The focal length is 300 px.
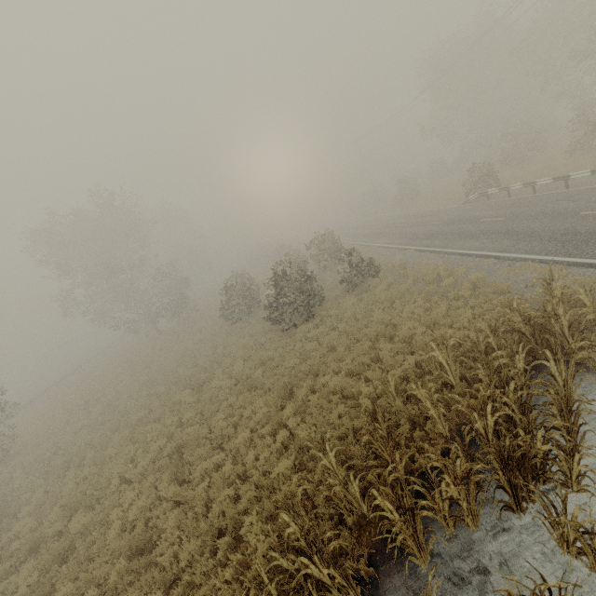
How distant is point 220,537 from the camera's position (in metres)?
7.46

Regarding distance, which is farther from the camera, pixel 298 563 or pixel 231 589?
pixel 231 589

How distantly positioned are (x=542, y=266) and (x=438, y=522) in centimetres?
994

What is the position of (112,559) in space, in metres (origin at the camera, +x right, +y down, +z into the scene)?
(-5.09, 7.16, 8.16)

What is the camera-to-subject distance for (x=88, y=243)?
31.0 meters

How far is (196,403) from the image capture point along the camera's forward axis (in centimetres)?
1376

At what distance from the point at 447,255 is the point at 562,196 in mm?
6530

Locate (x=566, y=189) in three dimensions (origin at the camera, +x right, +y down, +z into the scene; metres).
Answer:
(15.48, -6.25, 17.17)

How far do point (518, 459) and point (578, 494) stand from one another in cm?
129

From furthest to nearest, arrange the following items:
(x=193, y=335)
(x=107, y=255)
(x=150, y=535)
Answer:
(x=107, y=255) > (x=193, y=335) > (x=150, y=535)

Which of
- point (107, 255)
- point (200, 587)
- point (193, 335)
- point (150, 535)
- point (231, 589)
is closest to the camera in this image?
point (231, 589)

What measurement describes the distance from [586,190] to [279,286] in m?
16.6

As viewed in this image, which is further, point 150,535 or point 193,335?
point 193,335

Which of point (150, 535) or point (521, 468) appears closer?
point (521, 468)

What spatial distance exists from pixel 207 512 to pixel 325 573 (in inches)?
197

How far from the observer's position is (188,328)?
114ft

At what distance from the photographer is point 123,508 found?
9.59 m

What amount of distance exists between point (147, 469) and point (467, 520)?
11.0 metres

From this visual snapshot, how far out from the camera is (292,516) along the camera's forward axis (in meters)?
5.41

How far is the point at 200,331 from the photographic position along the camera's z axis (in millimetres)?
28344

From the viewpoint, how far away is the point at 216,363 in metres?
18.8
